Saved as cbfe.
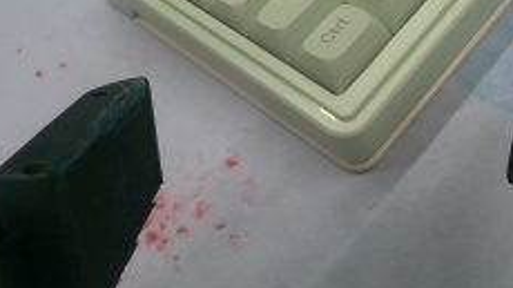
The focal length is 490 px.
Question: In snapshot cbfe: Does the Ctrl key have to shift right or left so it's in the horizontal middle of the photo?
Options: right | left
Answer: left

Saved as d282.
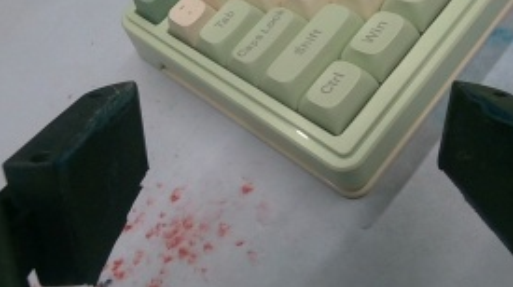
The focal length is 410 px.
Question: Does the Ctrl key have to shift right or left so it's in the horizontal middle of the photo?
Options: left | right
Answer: left

